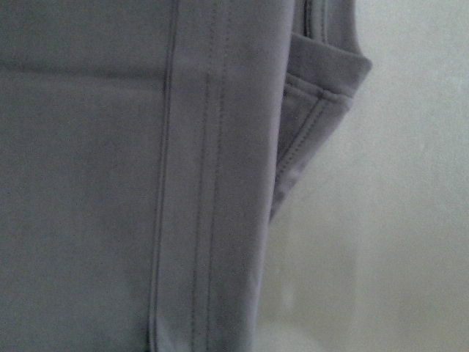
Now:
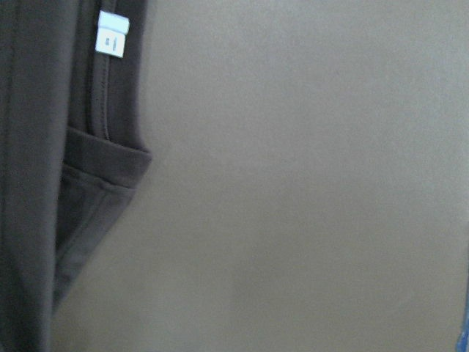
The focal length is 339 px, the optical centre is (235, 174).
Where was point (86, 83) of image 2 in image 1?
out of view
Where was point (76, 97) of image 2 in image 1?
out of view
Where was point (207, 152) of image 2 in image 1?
[418, 65]
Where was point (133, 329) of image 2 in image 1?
[343, 255]
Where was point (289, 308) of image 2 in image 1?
out of view
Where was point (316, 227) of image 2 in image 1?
out of view
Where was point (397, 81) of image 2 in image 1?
out of view
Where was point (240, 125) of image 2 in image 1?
[451, 37]
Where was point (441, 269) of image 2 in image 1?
out of view
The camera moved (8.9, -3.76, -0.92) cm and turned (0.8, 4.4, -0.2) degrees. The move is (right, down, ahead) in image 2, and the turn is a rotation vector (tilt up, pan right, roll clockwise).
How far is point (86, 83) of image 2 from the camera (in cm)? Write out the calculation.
Same point in image 1: out of view, so can't triangulate
Depth by eye ≈ 15.8 cm
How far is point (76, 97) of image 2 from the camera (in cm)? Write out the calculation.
Same point in image 1: out of view, so can't triangulate
Depth by eye ≈ 15.8 cm
